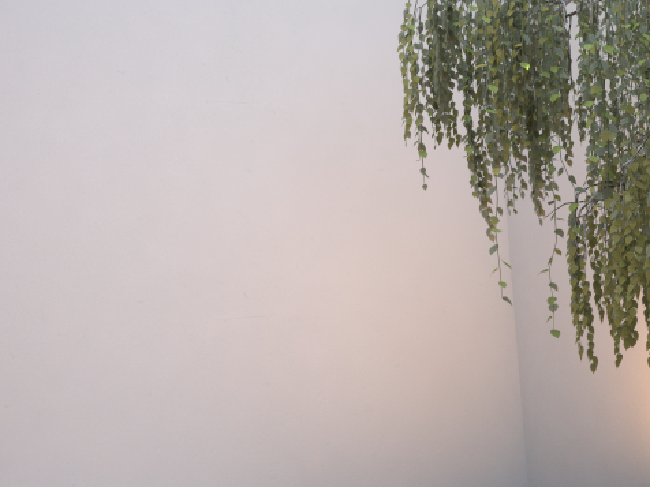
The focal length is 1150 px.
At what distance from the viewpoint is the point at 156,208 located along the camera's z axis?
4861mm

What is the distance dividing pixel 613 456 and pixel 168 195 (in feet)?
6.98

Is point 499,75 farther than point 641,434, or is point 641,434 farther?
point 641,434

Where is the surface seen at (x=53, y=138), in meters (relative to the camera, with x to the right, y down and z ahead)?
(-0.94, -0.37, 4.73)

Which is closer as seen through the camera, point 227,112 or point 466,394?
point 227,112

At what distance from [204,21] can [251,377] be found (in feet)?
4.73

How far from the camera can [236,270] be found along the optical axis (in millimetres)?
4971

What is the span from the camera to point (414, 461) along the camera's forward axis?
17.1ft

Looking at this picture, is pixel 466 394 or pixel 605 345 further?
pixel 466 394

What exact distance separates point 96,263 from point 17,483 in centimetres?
84

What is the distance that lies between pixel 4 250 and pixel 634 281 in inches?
108

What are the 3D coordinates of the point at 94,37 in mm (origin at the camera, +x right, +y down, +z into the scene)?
(-825, -755, 4850)

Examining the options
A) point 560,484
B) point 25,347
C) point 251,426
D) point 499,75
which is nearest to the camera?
point 499,75

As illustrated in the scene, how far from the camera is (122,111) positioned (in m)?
4.85

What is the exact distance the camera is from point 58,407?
460cm

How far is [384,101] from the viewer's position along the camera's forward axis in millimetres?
5383

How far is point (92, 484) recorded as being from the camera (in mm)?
4616

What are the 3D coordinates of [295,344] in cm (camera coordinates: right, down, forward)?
(-11, 42, 504)

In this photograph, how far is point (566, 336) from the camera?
17.1 feet

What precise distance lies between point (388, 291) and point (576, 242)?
2.37m

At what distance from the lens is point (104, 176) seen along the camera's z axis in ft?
15.7

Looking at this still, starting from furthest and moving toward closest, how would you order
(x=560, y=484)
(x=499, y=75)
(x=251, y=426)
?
(x=560, y=484)
(x=251, y=426)
(x=499, y=75)

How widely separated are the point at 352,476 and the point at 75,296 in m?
1.33
